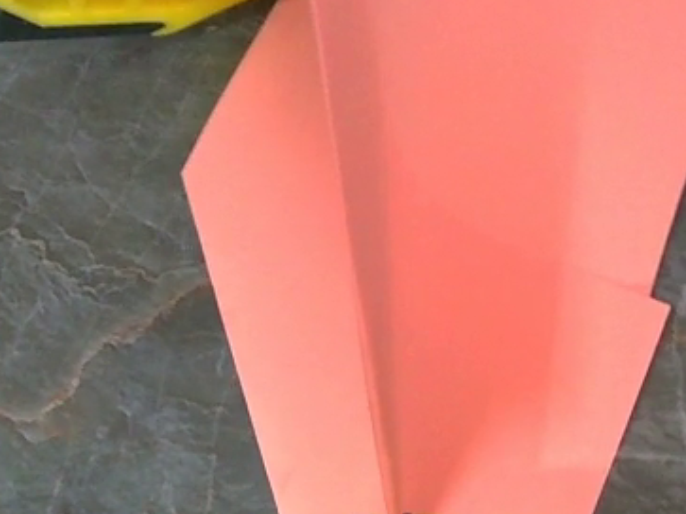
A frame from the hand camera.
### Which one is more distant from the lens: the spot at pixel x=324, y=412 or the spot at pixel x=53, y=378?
spot at pixel x=53, y=378

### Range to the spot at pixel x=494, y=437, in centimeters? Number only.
10.6

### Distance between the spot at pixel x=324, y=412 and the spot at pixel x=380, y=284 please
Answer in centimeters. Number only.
2.3

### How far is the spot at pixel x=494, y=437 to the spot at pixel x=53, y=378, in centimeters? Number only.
9.0

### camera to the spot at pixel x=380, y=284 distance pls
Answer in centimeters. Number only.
12.1

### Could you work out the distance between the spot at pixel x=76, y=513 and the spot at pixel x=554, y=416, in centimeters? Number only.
8.7

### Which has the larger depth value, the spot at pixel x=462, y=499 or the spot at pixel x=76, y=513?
spot at pixel x=76, y=513

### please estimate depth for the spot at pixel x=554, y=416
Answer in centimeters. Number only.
10.4

